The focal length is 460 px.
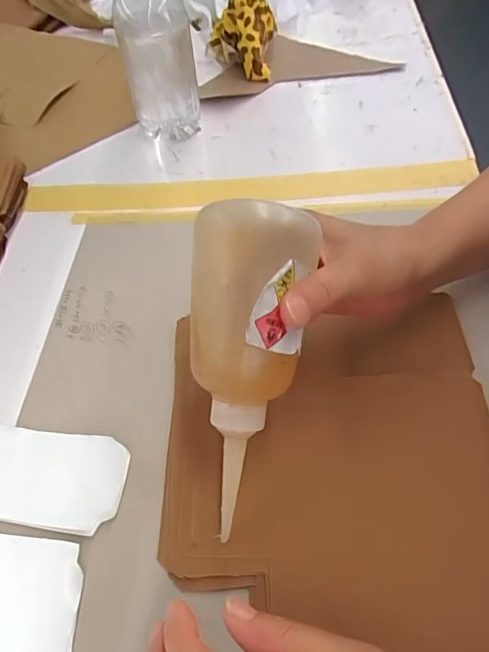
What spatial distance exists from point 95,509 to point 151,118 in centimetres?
41.7

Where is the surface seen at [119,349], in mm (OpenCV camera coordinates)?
(-95, 21, 355)

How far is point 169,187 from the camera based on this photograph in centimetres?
48.7

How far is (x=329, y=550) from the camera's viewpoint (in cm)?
24.7

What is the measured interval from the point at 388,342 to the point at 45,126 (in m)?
0.483

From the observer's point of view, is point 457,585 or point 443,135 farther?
point 443,135

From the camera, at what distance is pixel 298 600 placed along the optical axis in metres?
0.229

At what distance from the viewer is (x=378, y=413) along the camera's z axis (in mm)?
293

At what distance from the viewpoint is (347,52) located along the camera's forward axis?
659mm

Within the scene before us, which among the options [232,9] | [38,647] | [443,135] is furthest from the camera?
[232,9]

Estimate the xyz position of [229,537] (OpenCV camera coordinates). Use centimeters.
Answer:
(-0.8, 12.3, 25.2)

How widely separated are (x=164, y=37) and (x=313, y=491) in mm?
439

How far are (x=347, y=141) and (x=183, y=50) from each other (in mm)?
184

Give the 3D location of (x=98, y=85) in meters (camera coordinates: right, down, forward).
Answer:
(-0.180, -0.289, 0.625)

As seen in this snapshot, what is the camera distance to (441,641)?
21.2 cm

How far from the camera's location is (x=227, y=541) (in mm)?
251

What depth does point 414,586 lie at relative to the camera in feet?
0.759

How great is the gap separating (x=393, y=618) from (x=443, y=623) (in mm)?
25

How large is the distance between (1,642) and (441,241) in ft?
1.093

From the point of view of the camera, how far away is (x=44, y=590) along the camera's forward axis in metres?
0.233

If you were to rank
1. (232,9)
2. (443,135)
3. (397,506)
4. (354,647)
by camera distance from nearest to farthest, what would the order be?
(354,647) → (397,506) → (443,135) → (232,9)

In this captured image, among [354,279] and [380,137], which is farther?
[380,137]
